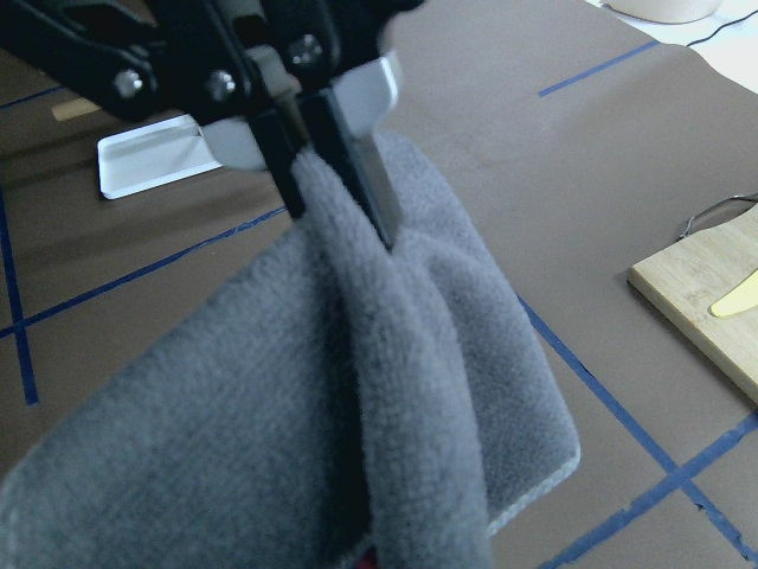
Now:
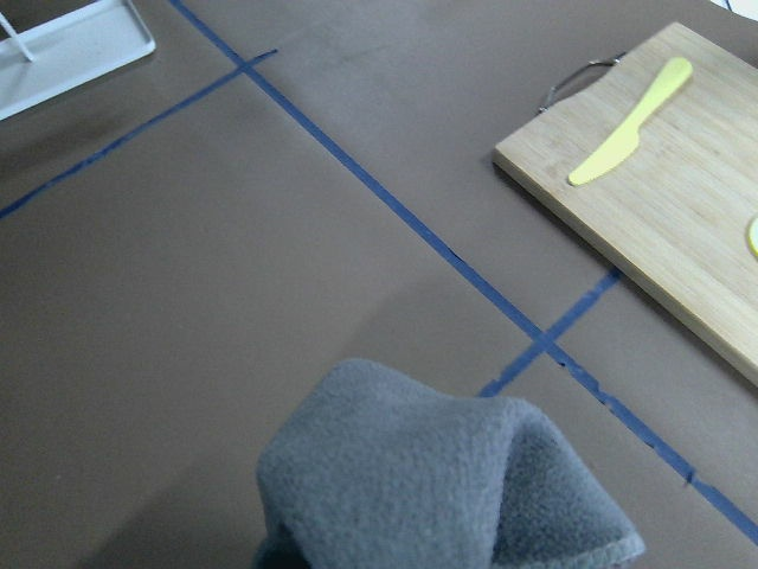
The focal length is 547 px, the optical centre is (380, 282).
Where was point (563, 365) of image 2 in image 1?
[700, 507]
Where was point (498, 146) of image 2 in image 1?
[635, 266]
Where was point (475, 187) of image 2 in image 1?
[609, 304]
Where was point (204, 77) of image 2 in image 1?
hidden
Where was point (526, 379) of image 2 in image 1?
[658, 516]
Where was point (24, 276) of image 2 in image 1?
[167, 326]
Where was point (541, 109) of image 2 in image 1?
[681, 236]
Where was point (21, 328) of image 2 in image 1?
hidden
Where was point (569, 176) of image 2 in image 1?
[711, 306]
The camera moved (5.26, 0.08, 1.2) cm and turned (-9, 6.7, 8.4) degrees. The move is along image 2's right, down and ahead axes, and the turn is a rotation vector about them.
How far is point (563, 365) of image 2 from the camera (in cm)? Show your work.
Same point in image 1: (700, 507)
Lens distortion: small
Corrected for the turn = (700, 507) rotated by (9, -6.7, -8.4) degrees = (628, 363)
Disparity in x = 628 - 563 = 65 px
Pixels from centre = 628 - 380 = 248 px
Depth = (focal length · move right - pixels from centre · move ahead) / disparity = (547 · 5.26 - 248 · 1.2) / 65 = (2877.22 - 297.6) / 65 = 2579.62 / 65 = 39.7 cm
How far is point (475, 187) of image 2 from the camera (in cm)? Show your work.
Same point in image 1: (609, 304)
Lens distortion: small
Corrected for the turn = (609, 304) rotated by (9, -6.7, -8.4) degrees = (534, 191)
Disparity in x = 534 - 475 = 59 px
Pixels from centre = 534 - 380 = 154 px
Depth = (focal length · move right - pixels from centre · move ahead) / disparity = (547 · 5.26 - 154 · 1.2) / 59 = (2877.22 - 184.8) / 59 = 2692.42 / 59 = 45.6 cm
